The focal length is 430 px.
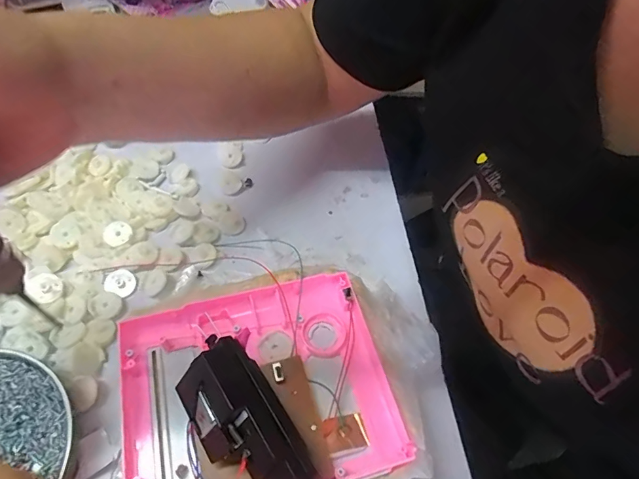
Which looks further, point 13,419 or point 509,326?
point 13,419

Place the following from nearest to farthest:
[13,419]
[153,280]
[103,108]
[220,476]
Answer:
[103,108] < [220,476] < [13,419] < [153,280]

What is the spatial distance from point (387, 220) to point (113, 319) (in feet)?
0.81

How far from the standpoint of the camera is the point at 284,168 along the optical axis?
438 millimetres

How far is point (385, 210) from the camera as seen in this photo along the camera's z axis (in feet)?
1.36

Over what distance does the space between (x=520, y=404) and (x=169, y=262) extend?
0.29 meters

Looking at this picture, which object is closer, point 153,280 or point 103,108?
point 103,108

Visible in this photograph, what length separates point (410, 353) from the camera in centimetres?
30.1

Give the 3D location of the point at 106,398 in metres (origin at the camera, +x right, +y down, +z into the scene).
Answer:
(-0.150, 0.112, 0.303)

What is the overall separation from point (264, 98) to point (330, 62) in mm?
69

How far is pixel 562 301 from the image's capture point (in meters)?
0.21

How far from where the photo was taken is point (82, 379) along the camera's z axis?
0.979 ft

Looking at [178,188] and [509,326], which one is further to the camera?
[178,188]

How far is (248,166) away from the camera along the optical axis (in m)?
0.43

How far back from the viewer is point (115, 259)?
0.36 meters

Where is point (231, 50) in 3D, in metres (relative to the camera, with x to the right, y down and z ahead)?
(-0.055, -0.118, 0.268)

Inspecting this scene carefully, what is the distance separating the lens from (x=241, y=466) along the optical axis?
0.23 metres

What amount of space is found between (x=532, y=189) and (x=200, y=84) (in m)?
0.20

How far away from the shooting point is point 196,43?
247 mm

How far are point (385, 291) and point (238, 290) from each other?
12.0 cm

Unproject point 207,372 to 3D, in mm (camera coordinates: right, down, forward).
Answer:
(-65, 77, 249)

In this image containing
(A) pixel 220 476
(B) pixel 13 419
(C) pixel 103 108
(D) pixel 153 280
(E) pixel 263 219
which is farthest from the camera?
(E) pixel 263 219

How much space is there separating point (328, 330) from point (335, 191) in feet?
0.53
